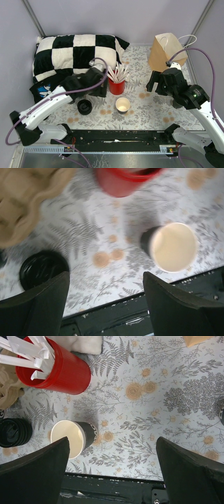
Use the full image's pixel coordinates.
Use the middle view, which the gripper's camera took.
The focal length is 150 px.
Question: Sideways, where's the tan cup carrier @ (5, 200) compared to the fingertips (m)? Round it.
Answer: 0.19 meters left.

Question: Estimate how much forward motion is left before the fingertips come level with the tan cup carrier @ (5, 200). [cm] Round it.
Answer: Close to 17 centimeters.

